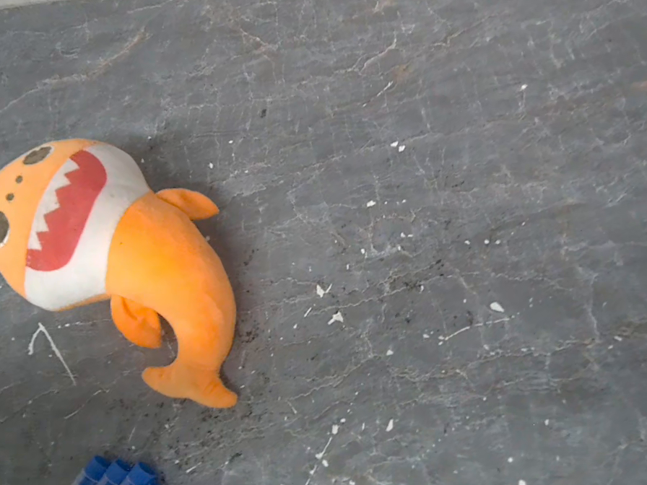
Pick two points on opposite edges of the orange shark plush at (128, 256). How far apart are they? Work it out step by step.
Actual size ≈ 19.3 cm
Endpoints: (3, 168), (233, 330)
Size in the image = √((233 - 3)² + (330 - 168)²) = 281 px
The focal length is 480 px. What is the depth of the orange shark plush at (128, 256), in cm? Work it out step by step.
Distance from the camera = focal length · actual size / size in the image = 480 · 19.3 / 281 = 33.0 cm
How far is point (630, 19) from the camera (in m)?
0.385
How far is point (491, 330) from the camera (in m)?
0.319
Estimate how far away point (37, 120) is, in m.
0.498
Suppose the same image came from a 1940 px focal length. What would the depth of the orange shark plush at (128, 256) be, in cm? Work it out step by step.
Distance from the camera = focal length · actual size / size in the image = 1940 · 19.3 / 281 = 133.2 cm
